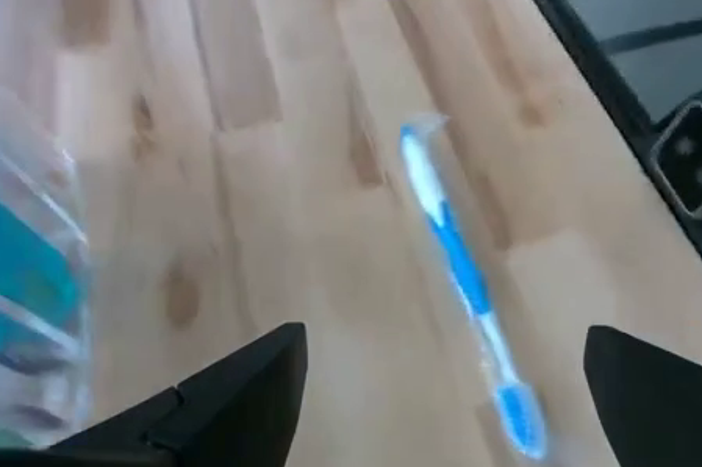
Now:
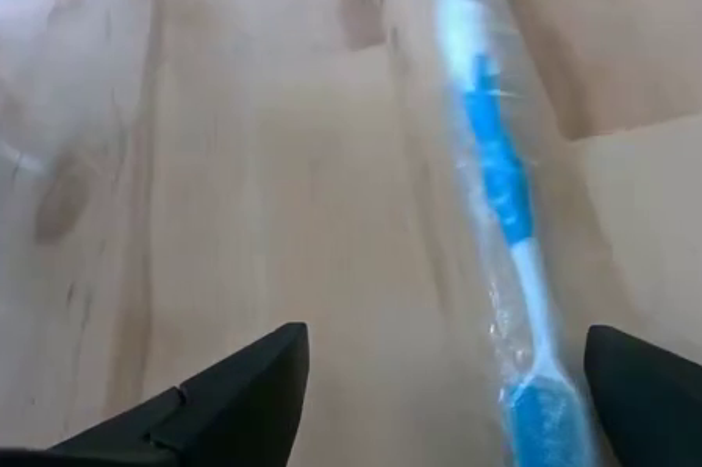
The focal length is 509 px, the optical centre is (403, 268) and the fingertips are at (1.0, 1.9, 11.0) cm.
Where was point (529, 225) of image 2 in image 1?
[488, 304]
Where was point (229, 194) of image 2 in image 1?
[299, 291]
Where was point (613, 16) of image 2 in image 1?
[519, 166]
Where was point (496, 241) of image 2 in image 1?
[471, 313]
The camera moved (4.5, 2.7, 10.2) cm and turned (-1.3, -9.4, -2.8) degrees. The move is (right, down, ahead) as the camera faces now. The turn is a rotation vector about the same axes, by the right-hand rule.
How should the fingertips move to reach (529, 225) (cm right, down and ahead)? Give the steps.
In image 1: (488, 304)
Lens distortion: small
Without the rotation = (488, 304) rotated by (1.3, 9.4, 2.8) degrees = (575, 300)
Parallax in y = 300 - 225 = 75 px
Pixels from centre = 300 - 268 = 32 px
Depth = (focal length × move down - pixels from centre × move ahead) / parallax = (509 × 2.7 - 32 × 10.2) / 75 = (1374.3 - 326.4) / 75 = 1047.9 / 75 = 14.0 cm
Right of the camera = (x - centre x) × depth / focal length = (529 - 403) × 14.0 / 509 = 3.5 cm
Down from the camera = (y - centre y) × depth / focal length = (225 - 268) × 14.0 / 509 = -1.2 cm
Offset = (right, down, depth) - fingertips = (3.5, -1.2, 14.0) - (1.0, 1.9, 11.0) = (2.5, -3.1, 3.0) cm
Would closing now pinch that exact spot? no
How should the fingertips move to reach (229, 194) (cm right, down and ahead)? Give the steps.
In image 1: (299, 291)
Lens distortion: small
Without the rotation = (299, 291) rotated by (1.3, 9.4, 2.8) degrees = (383, 276)
Parallax in x = 383 - 229 = 154 px
Pixels from centre = 383 - 403 = -20 px
Depth = (focal length × move right - pixels from centre × move ahead) / parallax = (509 × 4.5 - (-20) × 10.2) / 154 = (2290.5 - (-204)) / 154 = 2494.5 / 154 = 16.2 cm
Right of the camera = (x - centre x) × depth / focal length = (229 - 403) × 16.2 / 509 = -5.5 cm
Down from the camera = (y - centre y) × depth / focal length = (194 - 268) × 16.2 / 509 = -2.4 cm
Offset = (right, down, depth) - fingertips = (-5.5, -2.4, 16.2) - (1.0, 1.9, 11.0) = (-6.5, -4.3, 5.2) cm
Would closing now pinch that exact spot? no
